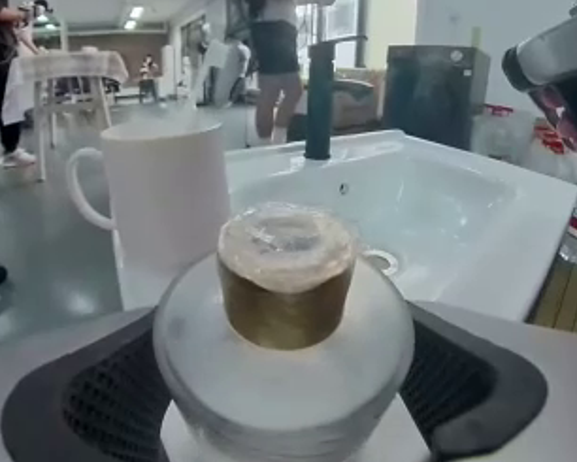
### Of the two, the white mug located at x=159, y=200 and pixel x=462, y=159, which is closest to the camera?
the white mug located at x=159, y=200

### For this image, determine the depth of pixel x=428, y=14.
188.1cm

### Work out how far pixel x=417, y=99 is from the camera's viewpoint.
160.0cm

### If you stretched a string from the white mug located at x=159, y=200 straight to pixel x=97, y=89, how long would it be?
180.4cm

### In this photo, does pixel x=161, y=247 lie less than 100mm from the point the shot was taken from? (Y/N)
N

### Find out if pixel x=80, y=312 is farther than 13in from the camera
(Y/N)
Y

